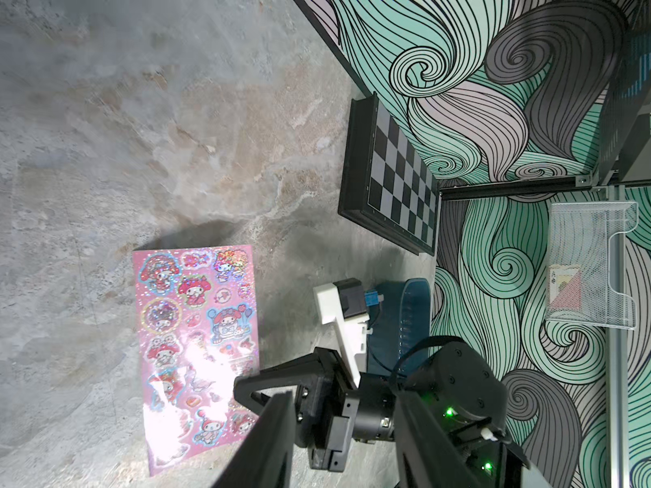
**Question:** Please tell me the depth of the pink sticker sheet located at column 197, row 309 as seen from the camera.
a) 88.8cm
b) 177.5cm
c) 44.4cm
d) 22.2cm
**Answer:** d) 22.2cm

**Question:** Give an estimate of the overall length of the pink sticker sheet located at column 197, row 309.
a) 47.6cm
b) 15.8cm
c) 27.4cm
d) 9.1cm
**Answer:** b) 15.8cm

